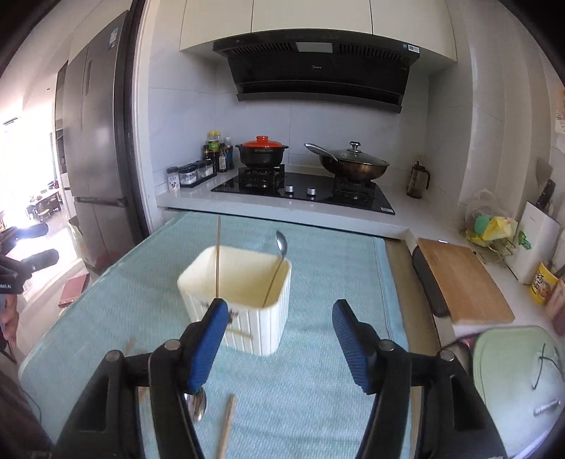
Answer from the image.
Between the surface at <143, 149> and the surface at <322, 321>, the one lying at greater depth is the surface at <143, 149>.
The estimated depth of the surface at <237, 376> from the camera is 29 cm.
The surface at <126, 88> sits 53 cm from the camera.
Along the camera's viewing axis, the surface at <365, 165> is 75 cm out.
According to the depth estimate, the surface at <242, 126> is 115 cm from the camera.
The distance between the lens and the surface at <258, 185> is 94 cm.
